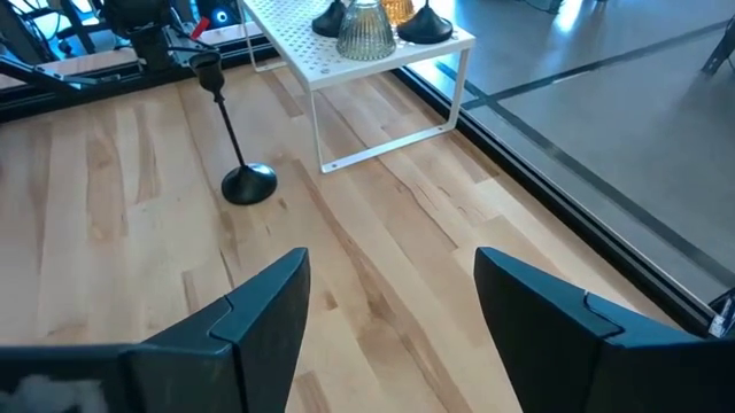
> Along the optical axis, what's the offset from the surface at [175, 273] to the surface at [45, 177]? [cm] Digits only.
10.1
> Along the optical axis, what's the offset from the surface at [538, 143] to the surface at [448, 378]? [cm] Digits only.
-154.0
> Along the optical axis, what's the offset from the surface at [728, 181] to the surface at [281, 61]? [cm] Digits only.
-95.3
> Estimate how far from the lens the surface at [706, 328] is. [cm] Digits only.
32.7
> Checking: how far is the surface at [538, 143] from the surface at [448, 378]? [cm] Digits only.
178.8
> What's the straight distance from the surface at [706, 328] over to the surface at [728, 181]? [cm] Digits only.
187.6
